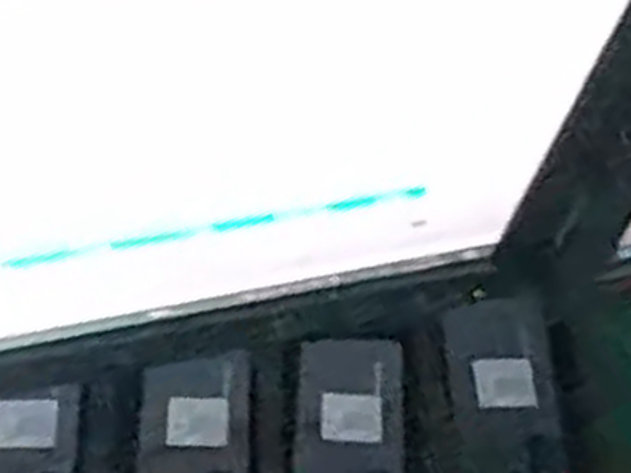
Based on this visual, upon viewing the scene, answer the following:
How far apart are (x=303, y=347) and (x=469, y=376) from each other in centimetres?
12.2

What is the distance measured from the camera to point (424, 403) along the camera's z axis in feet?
2.723

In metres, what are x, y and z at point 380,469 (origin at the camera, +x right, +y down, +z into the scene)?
(0.044, 0.159, 0.807)

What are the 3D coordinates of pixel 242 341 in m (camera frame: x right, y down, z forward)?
(-0.053, 0.076, 0.844)

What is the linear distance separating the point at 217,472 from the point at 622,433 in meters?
0.282

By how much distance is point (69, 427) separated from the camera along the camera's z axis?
800mm

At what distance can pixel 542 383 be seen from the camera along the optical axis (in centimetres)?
83.4

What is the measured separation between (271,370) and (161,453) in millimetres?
99

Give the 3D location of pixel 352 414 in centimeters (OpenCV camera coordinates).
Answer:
(2.6, 12.5, 82.7)

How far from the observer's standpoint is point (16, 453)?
78.6cm

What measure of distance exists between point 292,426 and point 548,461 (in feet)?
0.586

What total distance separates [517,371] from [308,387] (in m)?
0.150

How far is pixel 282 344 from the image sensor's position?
0.851 metres

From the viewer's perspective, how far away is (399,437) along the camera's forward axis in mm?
818

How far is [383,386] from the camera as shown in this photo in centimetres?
83.6

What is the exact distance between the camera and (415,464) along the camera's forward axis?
2.651 ft

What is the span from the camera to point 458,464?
806 millimetres

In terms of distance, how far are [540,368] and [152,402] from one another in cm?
27.8
